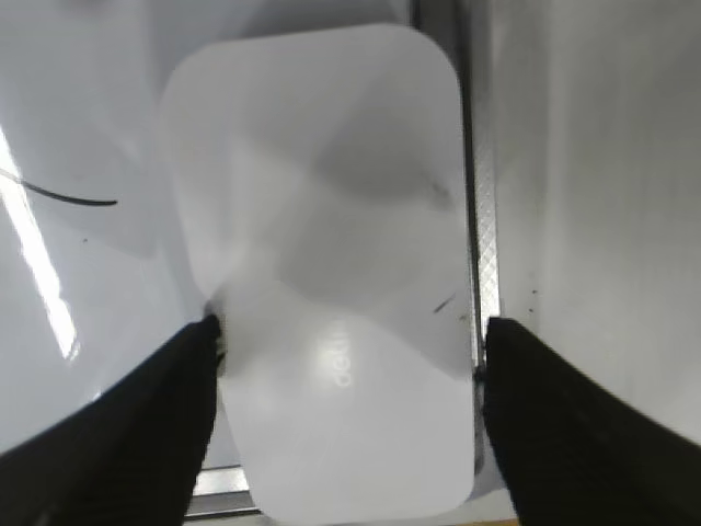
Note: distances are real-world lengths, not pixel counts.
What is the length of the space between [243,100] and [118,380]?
0.186ft

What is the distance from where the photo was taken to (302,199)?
11.0 cm

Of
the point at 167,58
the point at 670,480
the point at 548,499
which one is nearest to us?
the point at 670,480

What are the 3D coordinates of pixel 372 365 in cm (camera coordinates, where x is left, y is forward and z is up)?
(-0.5, 12.5, -2.8)

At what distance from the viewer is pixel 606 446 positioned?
0.076 m

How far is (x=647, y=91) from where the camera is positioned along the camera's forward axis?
0.140 m

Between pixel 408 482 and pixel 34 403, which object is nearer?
pixel 408 482

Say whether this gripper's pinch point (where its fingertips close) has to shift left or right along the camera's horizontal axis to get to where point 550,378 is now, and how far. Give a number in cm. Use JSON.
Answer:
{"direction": "right", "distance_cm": 3.5}

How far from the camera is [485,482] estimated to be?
0.172m

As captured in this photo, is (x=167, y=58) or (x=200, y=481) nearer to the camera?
(x=167, y=58)

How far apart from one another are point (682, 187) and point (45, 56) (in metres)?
0.170

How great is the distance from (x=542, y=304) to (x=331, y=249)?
8.4 cm

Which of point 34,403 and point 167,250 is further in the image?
point 34,403

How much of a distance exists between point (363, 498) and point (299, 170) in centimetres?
9.4

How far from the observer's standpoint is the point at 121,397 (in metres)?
0.085

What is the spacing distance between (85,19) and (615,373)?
0.604 feet

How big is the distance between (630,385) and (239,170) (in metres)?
0.149

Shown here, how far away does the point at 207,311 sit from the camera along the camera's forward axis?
0.121 metres

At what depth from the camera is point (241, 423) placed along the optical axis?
133 millimetres

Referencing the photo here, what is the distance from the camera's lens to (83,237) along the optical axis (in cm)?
14.8

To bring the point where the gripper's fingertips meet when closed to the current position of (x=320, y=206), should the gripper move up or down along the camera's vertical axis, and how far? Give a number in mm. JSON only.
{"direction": "up", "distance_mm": 33}

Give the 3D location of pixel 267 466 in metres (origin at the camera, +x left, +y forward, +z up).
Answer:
(0.022, 0.140, -0.058)

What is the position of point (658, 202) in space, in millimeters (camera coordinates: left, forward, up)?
(-87, 154, 12)

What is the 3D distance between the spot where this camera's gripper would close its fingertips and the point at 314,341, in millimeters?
8

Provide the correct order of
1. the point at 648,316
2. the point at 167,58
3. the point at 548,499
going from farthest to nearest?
1. the point at 648,316
2. the point at 167,58
3. the point at 548,499

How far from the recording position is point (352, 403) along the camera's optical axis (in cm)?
13.0

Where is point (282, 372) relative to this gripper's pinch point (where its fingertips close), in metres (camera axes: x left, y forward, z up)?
(0.015, 0.005, -0.005)
